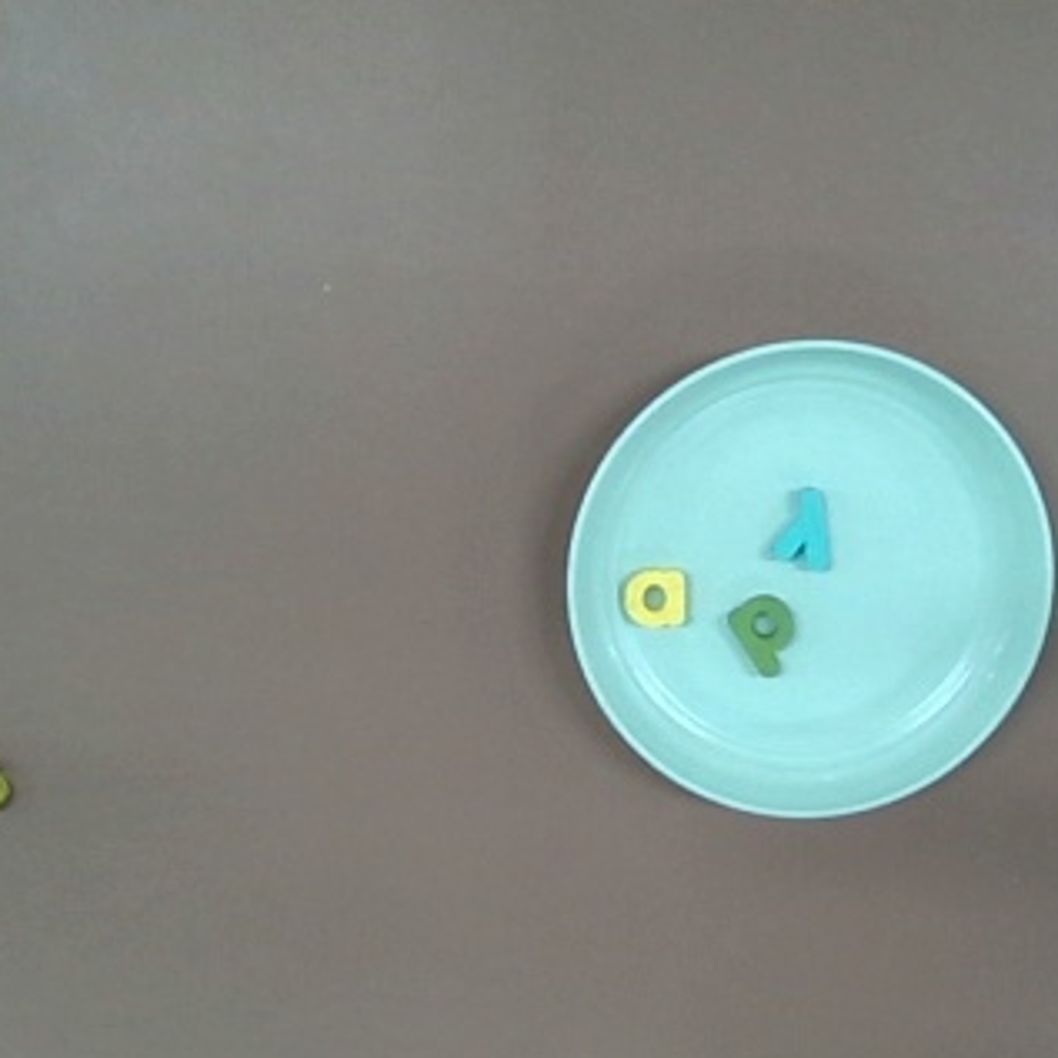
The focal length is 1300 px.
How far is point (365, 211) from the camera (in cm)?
51.3
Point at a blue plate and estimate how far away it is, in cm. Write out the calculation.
Pixel: (922, 625)
Endpoints: (569, 579), (1052, 579)
Span in pixels = 1052 - 569 = 483 px
True span ≈ 19.7 cm
Depth = focal length · true span / span in pixels = 1300 · 19.7 / 483 = 53.0 cm
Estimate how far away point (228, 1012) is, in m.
0.61
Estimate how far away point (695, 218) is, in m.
0.51
